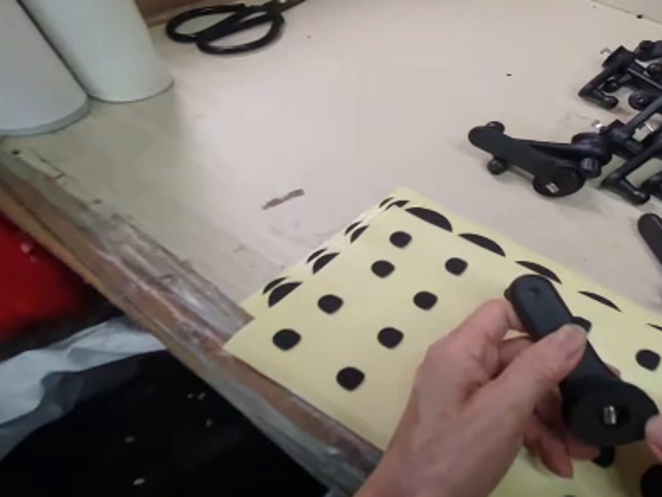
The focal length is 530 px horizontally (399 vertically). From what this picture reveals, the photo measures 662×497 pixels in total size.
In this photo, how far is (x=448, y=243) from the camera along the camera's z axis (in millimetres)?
345

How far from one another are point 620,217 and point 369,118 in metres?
0.230

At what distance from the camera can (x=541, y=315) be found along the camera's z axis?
25.9 cm

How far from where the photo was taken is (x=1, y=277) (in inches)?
29.17

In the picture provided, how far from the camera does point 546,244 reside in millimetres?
340

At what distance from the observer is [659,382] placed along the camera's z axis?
0.278 m

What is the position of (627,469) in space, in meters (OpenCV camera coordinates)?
(0.142, 0.139, 0.268)

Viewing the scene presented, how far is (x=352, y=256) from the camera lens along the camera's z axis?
35.3cm

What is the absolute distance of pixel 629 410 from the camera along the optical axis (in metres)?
0.232

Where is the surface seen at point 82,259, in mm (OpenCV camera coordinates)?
(-139, 1, 384)

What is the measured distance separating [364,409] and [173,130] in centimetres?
30.4

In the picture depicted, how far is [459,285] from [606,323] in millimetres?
91

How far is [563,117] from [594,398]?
0.302 metres

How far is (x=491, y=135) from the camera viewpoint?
0.365 meters

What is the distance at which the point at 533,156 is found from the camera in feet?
1.163

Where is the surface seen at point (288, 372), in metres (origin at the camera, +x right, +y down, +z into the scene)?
(-0.016, 0.078, 0.316)
